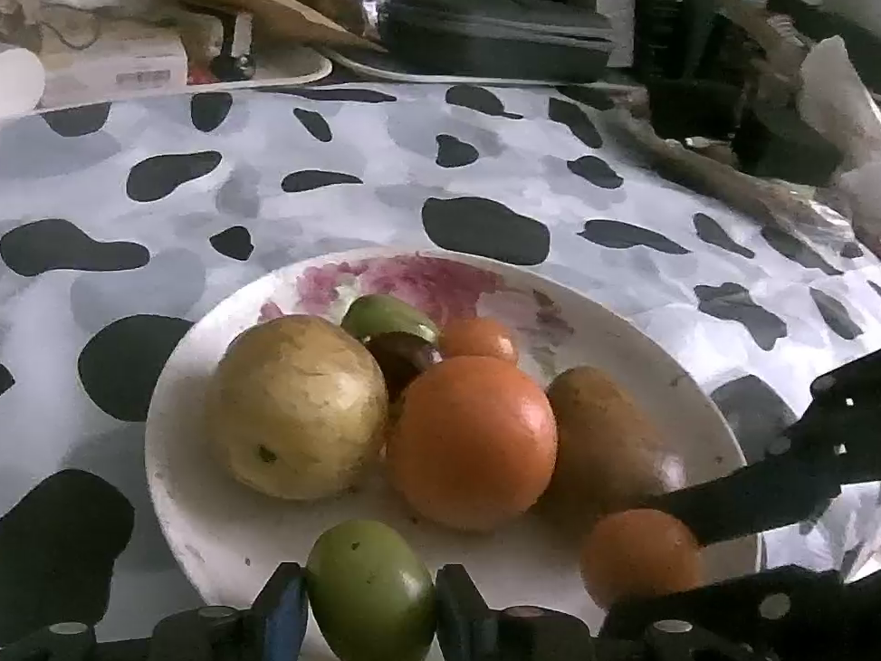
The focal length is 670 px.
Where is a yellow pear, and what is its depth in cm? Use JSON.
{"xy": [298, 406], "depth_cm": 17.5}
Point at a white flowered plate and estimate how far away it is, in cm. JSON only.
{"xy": [606, 331], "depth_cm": 26.7}
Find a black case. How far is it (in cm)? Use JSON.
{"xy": [493, 27], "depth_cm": 48.6}
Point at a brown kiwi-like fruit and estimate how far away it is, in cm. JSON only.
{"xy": [612, 440], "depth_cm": 20.1}
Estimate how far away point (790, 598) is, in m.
0.116
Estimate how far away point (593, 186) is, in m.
0.417
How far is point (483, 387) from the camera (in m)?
0.189
